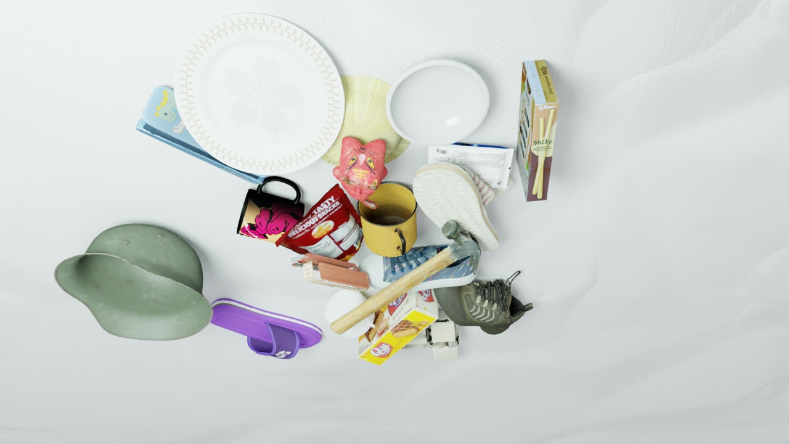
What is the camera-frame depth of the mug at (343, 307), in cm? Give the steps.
Edge pixels: (324, 315), (374, 315)
Real size across the view: about 10.5 cm
Size in pixels = 374 - 324 = 50 px
Focal length: about 570 px
Depth = focal length * real size / size in pixels = 570 * 10.5 / 50 = 119.7 cm
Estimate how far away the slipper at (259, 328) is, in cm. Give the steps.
Edge pixels: (211, 306), (321, 338)
Real size across the view: about 26.1 cm
Size in pixels = sqrt((321 - 211)^2 + (338 - 306)^2) = 115 px
Depth = focal length * real size / size in pixels = 570 * 26.1 / 115 = 129.4 cm
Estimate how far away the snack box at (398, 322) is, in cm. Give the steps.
Edge pixels: (358, 355), (434, 296)
Real size across the view: about 20.5 cm
Size in pixels = sqrt((434 - 358)^2 + (355 - 296)^2) = 96 px
Depth = focal length * real size / size in pixels = 570 * 20.5 / 96 = 121.7 cm
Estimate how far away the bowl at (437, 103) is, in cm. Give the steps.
Edge pixels: (385, 102), (489, 102)
Real size across the view: about 15.1 cm
Size in pixels = 489 - 385 = 104 px
Depth = focal length * real size / size in pixels = 570 * 15.1 / 104 = 82.8 cm
